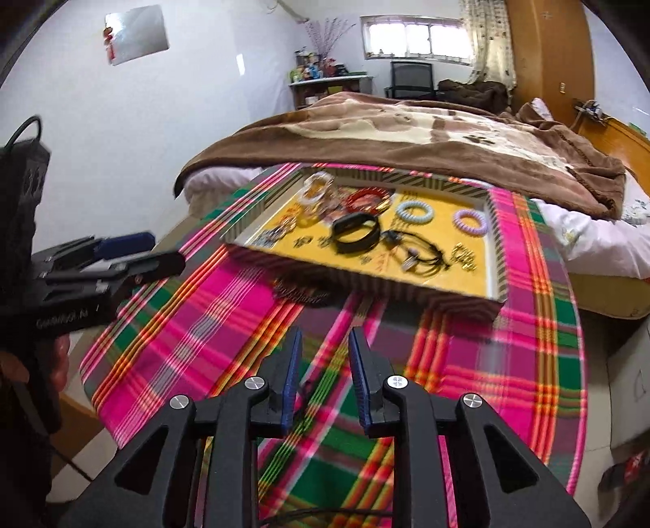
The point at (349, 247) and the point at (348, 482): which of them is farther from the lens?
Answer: point at (349, 247)
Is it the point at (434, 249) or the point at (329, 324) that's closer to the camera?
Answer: point at (329, 324)
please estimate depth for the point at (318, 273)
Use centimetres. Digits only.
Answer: 25.4
